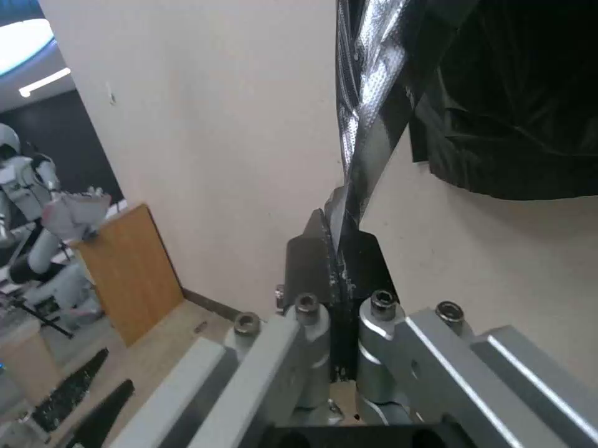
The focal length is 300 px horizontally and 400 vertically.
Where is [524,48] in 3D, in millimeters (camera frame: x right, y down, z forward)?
(192, -114, 258)

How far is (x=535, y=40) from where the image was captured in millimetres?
252

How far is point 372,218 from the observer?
538mm

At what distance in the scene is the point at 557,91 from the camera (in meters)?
0.254

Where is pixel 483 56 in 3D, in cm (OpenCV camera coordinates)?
(17.1, -11.8, 28.1)

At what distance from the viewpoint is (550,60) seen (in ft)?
0.822

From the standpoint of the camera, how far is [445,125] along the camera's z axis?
345mm

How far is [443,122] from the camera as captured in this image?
347 millimetres

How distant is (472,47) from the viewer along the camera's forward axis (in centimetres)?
28.4

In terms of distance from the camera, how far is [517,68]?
0.873ft

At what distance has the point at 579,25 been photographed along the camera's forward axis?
0.234 m
